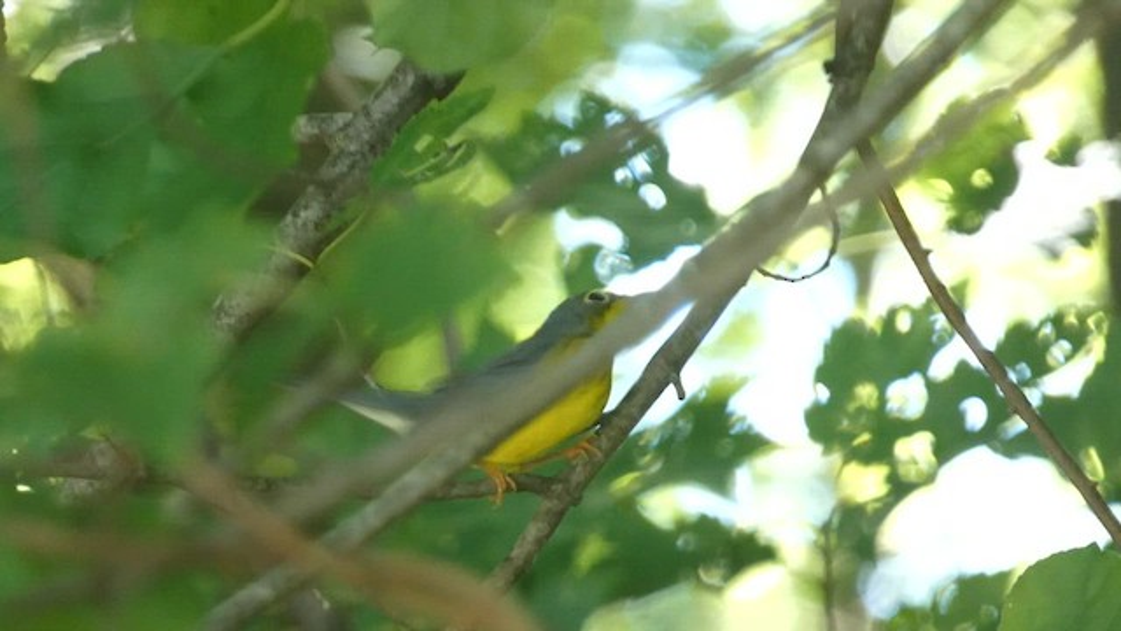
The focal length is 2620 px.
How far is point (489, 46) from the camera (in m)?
0.70
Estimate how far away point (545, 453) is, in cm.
113.7
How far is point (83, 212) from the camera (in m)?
0.71
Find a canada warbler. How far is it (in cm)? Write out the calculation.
Position in the image: (505, 367)
Edge pixels: (365, 416), (624, 304)
Span in pixels = √((624 − 365)² + (416 − 304)²) = 282 px
Actual span ≈ 12.2 cm
Depth = focal length × actual span ÷ span in pixels = 2620 × 12.2 ÷ 282 = 113.3 cm
